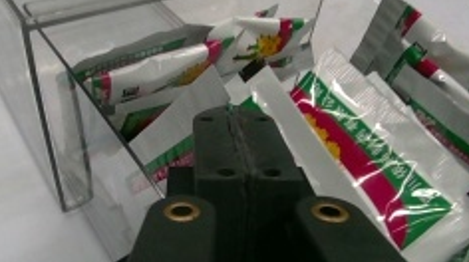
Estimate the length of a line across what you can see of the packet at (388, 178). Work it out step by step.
Actual size ≈ 6.7 cm
Opposite edges: (294, 90), (462, 247)
Apparent size = √((462 − 294)² + (247 − 90)²) = 230 px
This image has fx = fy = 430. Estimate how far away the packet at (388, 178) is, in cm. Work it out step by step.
Distance from the camera = focal length × actual size / apparent size = 430 × 6.7 / 230 = 12.5 cm
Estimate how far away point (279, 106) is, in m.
0.131
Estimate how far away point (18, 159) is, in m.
0.243
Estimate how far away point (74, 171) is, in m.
0.194
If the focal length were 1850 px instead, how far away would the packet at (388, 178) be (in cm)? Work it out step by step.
Distance from the camera = focal length × actual size / apparent size = 1850 × 6.7 / 230 = 53.9 cm
